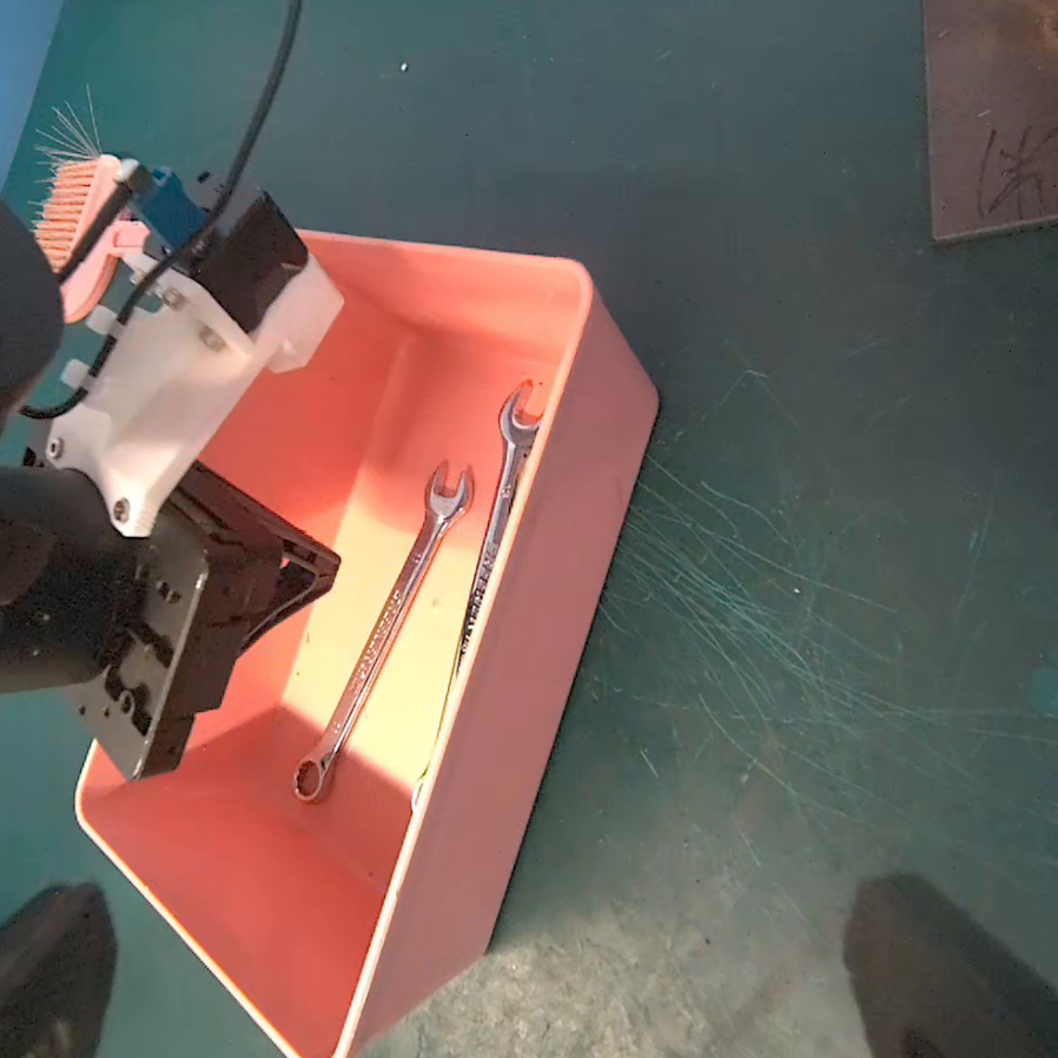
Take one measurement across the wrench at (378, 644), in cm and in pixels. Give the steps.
Real size: about 14.5 cm
Edges: (305, 803), (450, 488)
Size in pixels = sqrt((450 - 305)^2 + (803 - 488)^2) = 347 px
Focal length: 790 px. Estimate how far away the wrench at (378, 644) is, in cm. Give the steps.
Depth = focal length * real size / size in pixels = 790 * 14.5 / 347 = 33.0 cm
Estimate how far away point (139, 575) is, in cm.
22.5
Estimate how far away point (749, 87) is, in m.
0.312
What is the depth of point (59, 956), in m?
0.079
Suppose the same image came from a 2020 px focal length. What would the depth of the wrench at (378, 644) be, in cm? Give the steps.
Depth = focal length * real size / size in pixels = 2020 * 14.5 / 347 = 84.4 cm
